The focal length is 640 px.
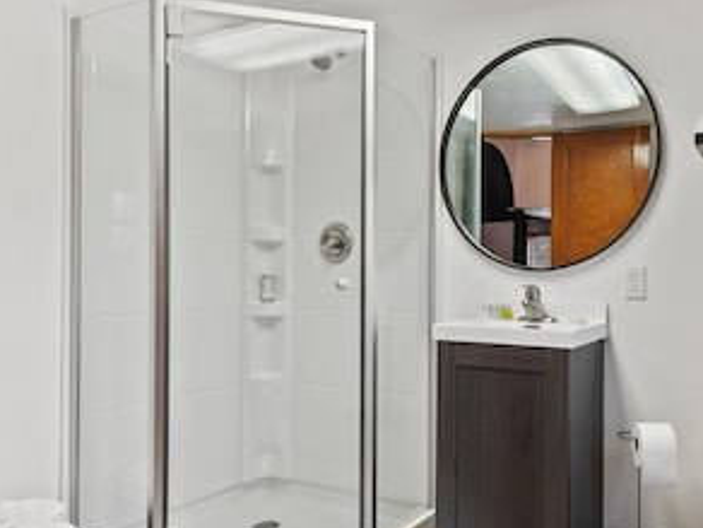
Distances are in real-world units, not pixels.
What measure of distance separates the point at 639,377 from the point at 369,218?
46.0 inches

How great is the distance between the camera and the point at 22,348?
2433 millimetres

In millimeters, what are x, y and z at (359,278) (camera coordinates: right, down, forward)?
(54, 59, 2491)

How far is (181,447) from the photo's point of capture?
261 cm

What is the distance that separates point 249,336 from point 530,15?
1835 mm

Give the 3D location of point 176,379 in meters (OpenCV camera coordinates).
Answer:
(-0.65, 0.45, 2.61)

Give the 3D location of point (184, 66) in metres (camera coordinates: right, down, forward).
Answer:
(-0.57, -0.70, 2.43)

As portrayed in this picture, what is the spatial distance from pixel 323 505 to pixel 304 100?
1.65 m

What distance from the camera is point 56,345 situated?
2526 mm

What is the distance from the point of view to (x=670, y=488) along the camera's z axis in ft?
6.89

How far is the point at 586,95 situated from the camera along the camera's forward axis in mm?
2329

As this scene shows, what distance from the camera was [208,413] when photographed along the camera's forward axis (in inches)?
111

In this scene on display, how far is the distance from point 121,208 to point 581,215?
67.0 inches

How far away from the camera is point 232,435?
290 cm

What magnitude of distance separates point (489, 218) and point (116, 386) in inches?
61.4

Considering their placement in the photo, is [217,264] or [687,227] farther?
[217,264]

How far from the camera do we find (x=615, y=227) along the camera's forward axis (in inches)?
88.7

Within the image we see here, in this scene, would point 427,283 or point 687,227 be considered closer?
point 687,227

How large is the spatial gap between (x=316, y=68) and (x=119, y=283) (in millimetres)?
1112

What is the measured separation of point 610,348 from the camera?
7.42 ft
